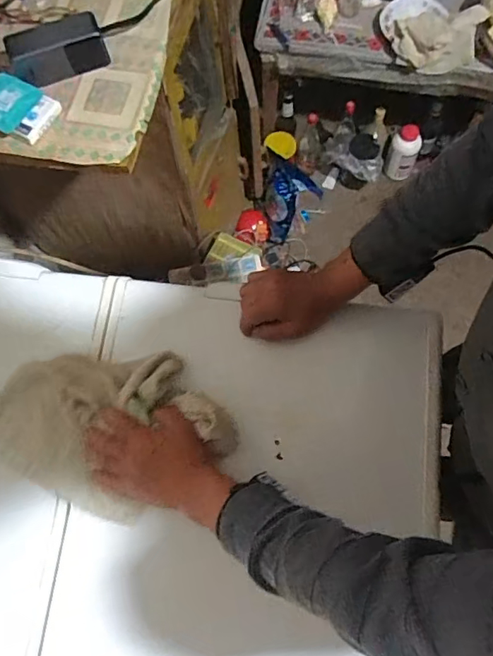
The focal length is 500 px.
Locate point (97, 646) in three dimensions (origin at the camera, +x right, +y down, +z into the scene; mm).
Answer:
(-164, 354, 540)

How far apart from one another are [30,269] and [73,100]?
25.5cm

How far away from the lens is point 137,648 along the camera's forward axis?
1.770ft

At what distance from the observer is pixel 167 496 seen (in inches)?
20.51

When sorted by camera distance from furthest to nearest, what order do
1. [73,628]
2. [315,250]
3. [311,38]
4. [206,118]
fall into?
[315,250], [311,38], [206,118], [73,628]

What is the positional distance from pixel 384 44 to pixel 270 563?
1.338 meters

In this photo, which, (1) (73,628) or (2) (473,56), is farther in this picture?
(2) (473,56)

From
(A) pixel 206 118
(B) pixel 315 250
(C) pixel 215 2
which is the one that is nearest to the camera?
(C) pixel 215 2

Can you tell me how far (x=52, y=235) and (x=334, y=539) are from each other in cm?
112.4

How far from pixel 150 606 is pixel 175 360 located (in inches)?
11.19

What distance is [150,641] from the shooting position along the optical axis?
542 mm

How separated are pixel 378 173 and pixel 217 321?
1.125 metres

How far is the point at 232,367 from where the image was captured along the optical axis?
674mm

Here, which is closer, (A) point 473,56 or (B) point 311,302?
(B) point 311,302

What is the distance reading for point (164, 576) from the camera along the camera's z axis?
0.563 metres

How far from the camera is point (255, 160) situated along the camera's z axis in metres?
1.447

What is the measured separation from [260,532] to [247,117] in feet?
3.729

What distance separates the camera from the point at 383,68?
1315mm

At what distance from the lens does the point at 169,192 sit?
42.88 inches

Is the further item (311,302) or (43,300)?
(43,300)

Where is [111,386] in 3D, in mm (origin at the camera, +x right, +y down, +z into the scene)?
(-163, 73, 604)

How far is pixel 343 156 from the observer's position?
161.8cm

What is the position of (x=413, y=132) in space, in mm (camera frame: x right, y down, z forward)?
(523, -607, 1573)
